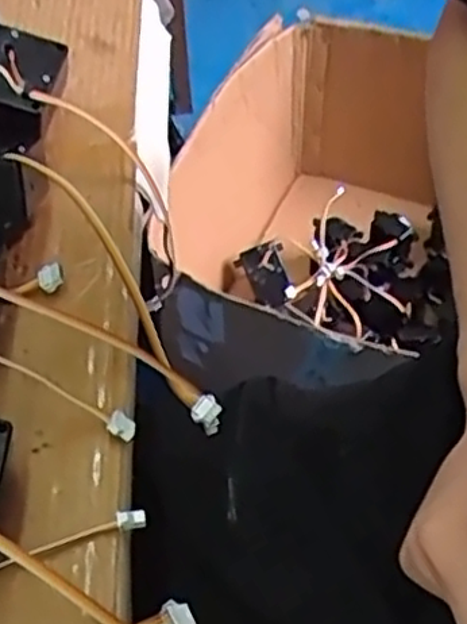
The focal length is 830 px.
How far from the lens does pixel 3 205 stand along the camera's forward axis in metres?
0.431

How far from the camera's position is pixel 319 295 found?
3.792ft

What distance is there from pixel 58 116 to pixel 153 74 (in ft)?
0.324

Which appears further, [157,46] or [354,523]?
[157,46]

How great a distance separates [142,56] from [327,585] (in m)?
0.367

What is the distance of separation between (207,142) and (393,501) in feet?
2.508

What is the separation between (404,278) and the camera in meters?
1.268

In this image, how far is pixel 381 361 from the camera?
939mm

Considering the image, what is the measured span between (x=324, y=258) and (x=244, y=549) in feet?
2.384

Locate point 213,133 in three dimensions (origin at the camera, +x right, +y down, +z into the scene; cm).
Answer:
(-2.9, -24.5, 117.6)

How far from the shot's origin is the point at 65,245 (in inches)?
18.42

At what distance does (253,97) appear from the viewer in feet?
4.064

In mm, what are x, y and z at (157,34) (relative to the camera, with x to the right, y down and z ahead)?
(-55, -196, 608)

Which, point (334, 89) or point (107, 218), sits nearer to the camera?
point (107, 218)

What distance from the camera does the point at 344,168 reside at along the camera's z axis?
1.406 metres

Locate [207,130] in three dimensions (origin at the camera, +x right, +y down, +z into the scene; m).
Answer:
(-0.038, -0.245, 1.158)

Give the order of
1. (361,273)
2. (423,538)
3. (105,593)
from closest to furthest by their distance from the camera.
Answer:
(423,538) < (105,593) < (361,273)

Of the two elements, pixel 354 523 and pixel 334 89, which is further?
pixel 334 89

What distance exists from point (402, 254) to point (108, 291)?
913 millimetres

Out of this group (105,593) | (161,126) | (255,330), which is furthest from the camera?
(255,330)

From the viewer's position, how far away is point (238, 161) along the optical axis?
4.159 ft

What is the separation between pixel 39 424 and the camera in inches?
15.65

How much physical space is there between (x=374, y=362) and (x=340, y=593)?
0.474 m
